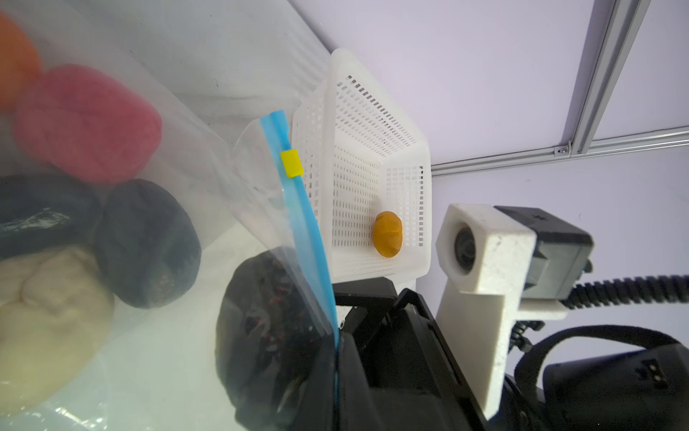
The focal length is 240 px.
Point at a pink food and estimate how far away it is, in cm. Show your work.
Location: (87, 128)
Edges: (64, 171), (112, 78)
Span in pixels = √((112 - 64)² + (171 - 78)²) = 105 px
Physical span ≈ 7.6 cm
Distance = focal length · physical span / span in pixels = 240 · 7.6 / 105 = 17.4 cm
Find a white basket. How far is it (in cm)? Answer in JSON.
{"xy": [360, 144], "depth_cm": 47.3}
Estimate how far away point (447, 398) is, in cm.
10.4
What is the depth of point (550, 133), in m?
0.59
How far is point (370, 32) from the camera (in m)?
0.41
